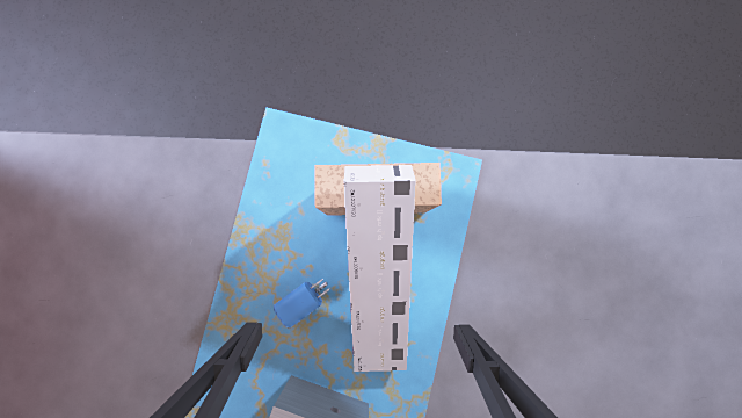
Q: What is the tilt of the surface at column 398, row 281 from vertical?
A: approx. 55 degrees
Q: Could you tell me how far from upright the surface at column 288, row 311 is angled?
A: approx. 90 degrees
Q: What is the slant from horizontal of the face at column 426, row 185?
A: approx. 0 degrees
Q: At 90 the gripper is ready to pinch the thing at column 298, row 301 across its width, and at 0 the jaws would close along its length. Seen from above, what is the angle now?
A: approx. 37 degrees
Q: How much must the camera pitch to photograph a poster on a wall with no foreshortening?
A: approx. 85 degrees
